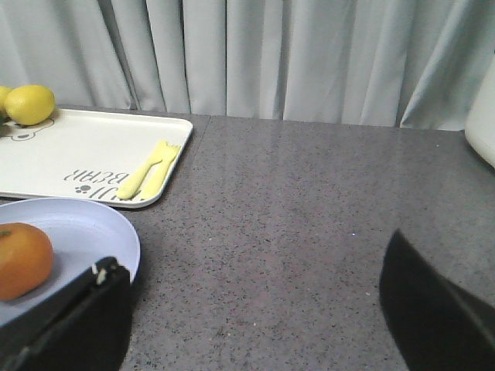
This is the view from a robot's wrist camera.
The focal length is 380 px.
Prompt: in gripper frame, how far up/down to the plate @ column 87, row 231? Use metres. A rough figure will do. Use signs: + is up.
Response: -0.14

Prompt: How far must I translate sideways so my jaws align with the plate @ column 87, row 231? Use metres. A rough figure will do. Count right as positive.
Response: -0.19

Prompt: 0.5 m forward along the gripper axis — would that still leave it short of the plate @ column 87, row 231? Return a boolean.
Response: False

